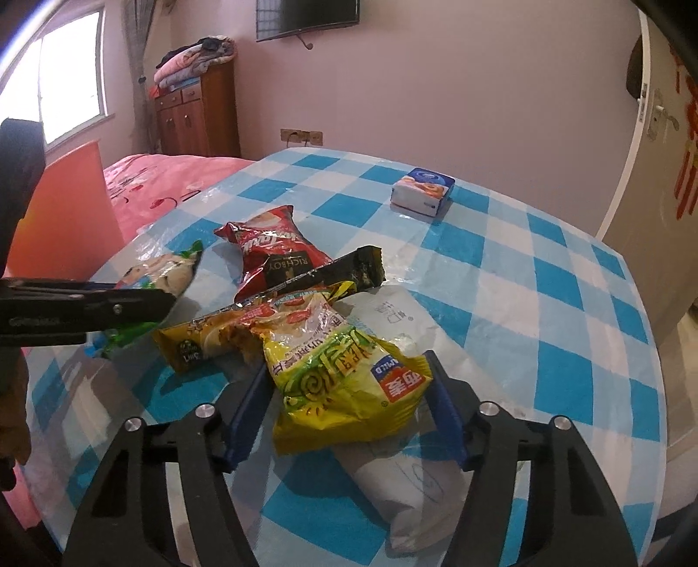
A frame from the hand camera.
camera depth of the point at [490, 218]: 0.271 meters
the point at [528, 360] depth value: 0.146 meters
distance from camera to the point at [388, 382]: 0.093 meters
